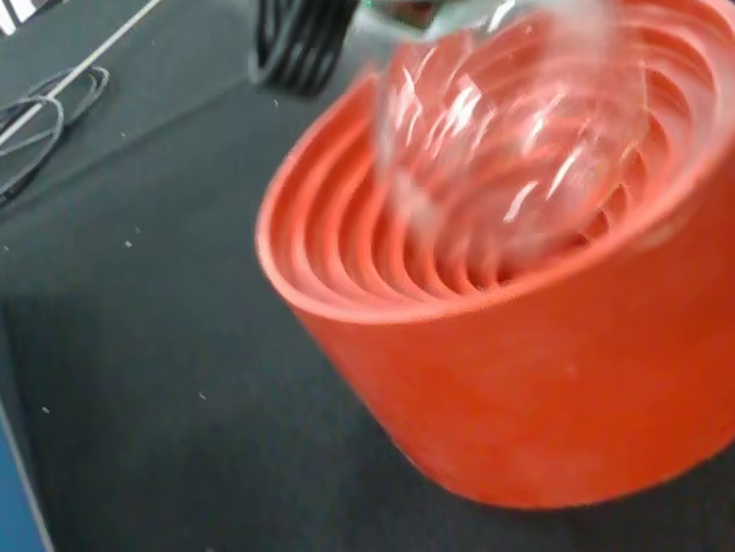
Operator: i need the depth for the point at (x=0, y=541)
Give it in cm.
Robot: It's roughly 15.2 centimetres from the lens.
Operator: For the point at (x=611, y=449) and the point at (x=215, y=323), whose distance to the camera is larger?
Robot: The point at (x=215, y=323), by depth.
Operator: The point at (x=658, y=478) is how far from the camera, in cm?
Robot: Estimated at 14.9 centimetres.
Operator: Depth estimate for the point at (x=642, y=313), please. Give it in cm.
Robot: Depth: 12.8 centimetres.
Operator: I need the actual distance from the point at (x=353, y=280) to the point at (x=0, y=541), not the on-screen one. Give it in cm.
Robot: Around 7.5 centimetres, point to point.
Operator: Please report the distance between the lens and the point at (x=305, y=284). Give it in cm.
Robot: Approximately 15.9 centimetres.
